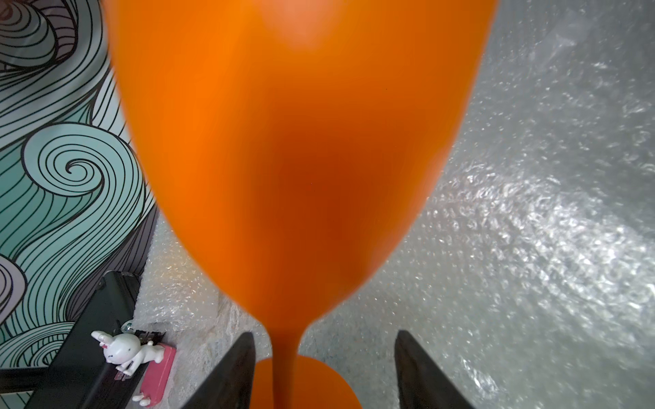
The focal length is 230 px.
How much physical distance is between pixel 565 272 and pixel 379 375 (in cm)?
16.3

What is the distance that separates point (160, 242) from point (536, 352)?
416mm

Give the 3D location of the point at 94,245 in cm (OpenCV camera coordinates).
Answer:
(-47.9, 7.3, 48.0)

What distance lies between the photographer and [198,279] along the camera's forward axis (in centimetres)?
30.5

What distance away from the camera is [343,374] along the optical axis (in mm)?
221

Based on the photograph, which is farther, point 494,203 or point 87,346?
point 87,346

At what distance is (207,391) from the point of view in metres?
0.064

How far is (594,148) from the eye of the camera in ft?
0.601

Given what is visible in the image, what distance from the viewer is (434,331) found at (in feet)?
0.636

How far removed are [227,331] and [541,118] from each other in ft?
1.408

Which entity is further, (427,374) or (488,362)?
(488,362)

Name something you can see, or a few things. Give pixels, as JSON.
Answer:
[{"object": "thin stem", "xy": [286, 347]}]

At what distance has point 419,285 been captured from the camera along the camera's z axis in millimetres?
213

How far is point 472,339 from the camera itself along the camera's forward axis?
0.179 meters

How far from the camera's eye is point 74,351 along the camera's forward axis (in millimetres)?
428

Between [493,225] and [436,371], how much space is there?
17.4 centimetres

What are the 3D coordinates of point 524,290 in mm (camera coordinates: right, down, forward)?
(153, 59, 173)

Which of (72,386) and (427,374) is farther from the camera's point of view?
(72,386)
